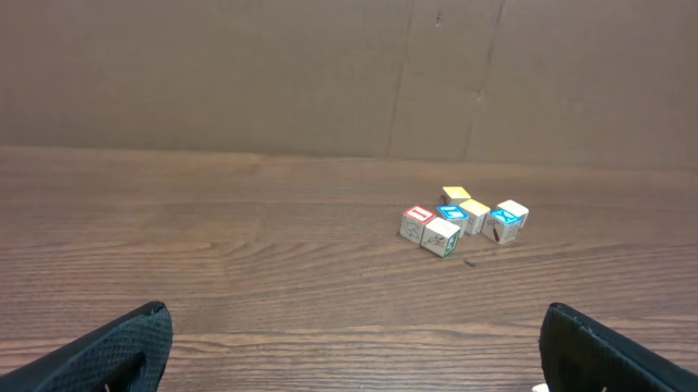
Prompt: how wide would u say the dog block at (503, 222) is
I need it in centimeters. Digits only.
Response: 4.0

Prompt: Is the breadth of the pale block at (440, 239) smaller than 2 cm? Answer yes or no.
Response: no

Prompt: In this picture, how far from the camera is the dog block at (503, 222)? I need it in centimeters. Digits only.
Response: 42.4

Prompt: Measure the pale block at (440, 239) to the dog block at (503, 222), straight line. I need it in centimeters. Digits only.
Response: 9.1

